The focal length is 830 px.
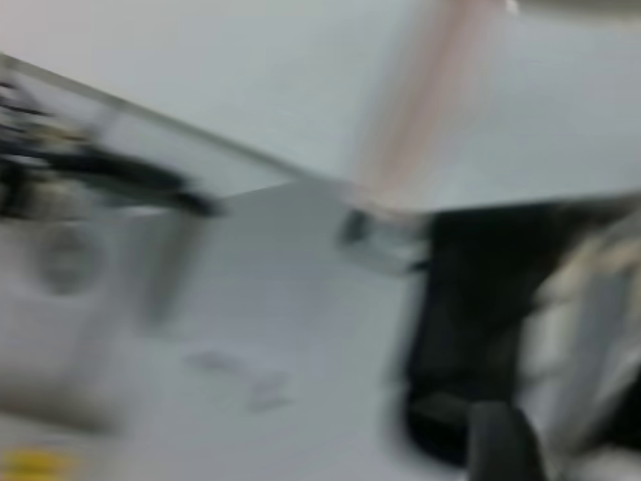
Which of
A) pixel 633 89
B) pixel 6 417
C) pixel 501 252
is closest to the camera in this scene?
pixel 633 89

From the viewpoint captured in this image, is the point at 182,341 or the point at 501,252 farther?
the point at 182,341

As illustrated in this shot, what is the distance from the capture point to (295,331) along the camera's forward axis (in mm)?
3183

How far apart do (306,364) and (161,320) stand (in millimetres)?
573

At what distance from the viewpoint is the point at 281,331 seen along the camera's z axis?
3172 millimetres

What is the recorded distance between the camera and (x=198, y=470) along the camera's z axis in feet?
10.117

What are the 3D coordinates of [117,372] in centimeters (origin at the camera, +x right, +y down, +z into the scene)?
(-72.2, 47.3, 300.1)

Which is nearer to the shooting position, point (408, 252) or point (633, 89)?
point (633, 89)

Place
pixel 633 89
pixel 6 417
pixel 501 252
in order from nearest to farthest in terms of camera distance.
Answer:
1. pixel 633 89
2. pixel 501 252
3. pixel 6 417

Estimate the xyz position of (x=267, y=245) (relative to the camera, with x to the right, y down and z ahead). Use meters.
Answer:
(-0.198, 0.021, 3.137)

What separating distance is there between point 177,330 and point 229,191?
1624mm

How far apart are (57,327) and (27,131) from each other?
1.606 meters

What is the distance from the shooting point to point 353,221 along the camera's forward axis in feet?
10.155

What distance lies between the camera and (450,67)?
0.435 meters

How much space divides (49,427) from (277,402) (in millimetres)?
811

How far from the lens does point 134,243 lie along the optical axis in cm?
302.7

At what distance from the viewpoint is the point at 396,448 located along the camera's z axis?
9.782ft

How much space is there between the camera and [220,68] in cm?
55.2

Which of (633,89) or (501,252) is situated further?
(501,252)

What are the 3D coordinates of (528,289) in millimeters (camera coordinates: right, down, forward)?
(587, 139, 2330)

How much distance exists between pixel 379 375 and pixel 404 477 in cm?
41.9

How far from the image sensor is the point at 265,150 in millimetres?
742

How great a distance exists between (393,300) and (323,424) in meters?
0.552
